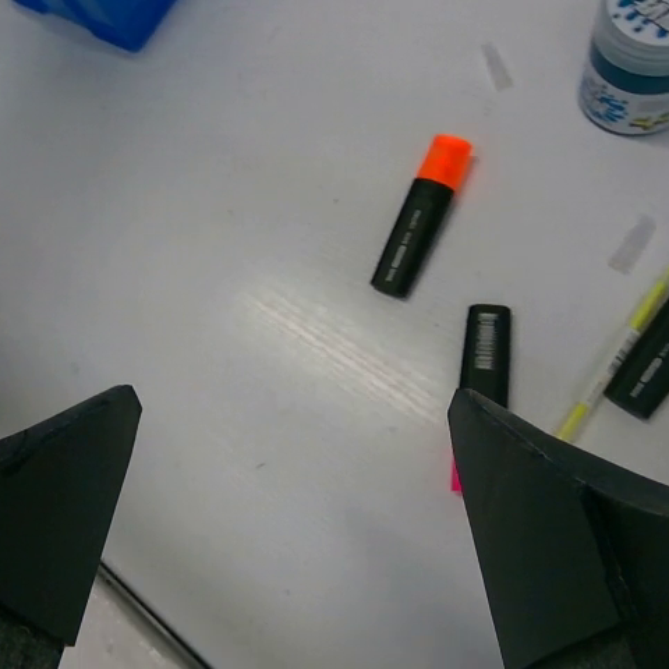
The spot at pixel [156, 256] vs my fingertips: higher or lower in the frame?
Higher.
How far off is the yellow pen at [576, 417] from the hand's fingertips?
Approximately 7.9 in.
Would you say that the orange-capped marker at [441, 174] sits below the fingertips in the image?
No.
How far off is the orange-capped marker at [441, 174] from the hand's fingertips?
Approximately 9.1 in.
